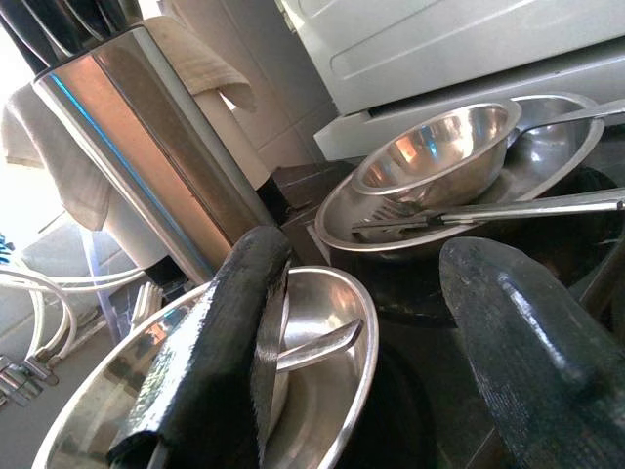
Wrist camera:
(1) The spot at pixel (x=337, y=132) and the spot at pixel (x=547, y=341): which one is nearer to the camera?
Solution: spot at pixel (x=547, y=341)
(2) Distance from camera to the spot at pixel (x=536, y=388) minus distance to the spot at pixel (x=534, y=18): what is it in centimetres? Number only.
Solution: -25.6
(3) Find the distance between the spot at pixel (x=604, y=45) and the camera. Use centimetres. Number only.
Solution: 30.4
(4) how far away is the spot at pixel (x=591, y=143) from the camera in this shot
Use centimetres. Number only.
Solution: 21.0
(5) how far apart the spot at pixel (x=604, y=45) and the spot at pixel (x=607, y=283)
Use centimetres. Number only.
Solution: 22.6
